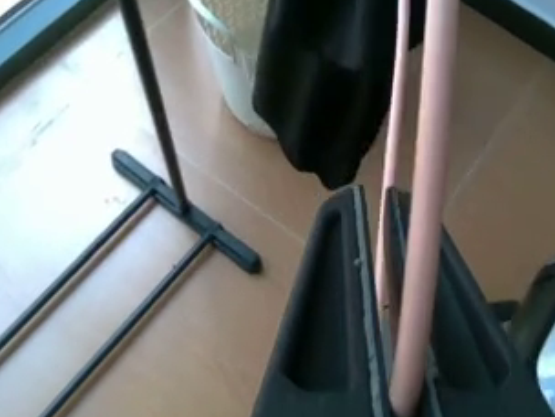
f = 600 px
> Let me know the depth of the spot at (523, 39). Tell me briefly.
The distance from the camera to the spot at (523, 39) is 5.2 feet.
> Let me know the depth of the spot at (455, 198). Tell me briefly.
The distance from the camera to the spot at (455, 198) is 4.5 feet.
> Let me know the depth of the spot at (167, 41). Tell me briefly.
The distance from the camera to the spot at (167, 41) is 5.0 feet.
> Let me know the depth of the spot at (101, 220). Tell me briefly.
The distance from the camera to the spot at (101, 220) is 4.3 feet.
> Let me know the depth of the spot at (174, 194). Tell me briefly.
The distance from the camera to the spot at (174, 194) is 4.3 feet.
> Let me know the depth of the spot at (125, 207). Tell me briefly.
The distance from the camera to the spot at (125, 207) is 4.4 feet.
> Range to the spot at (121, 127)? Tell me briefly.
Measured from the camera, the spot at (121, 127) is 4.7 feet away.
